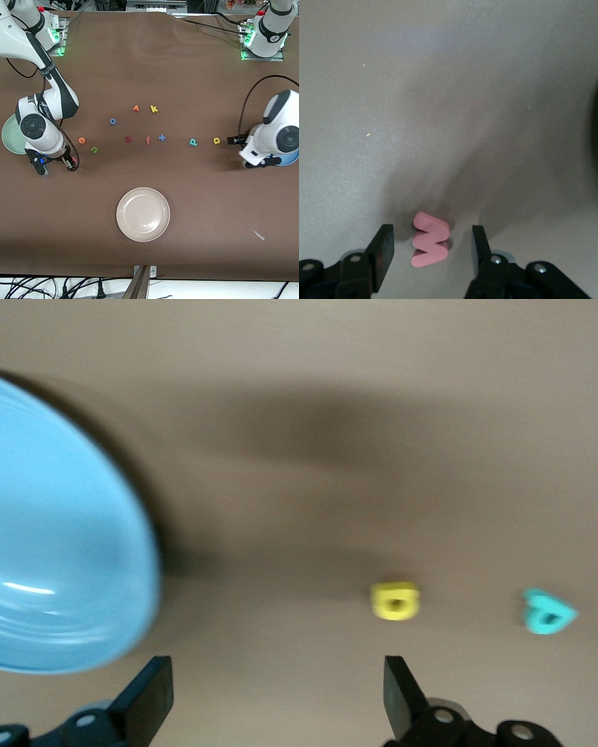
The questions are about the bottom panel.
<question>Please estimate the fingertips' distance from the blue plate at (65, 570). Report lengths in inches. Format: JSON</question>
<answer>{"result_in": 6.2}</answer>
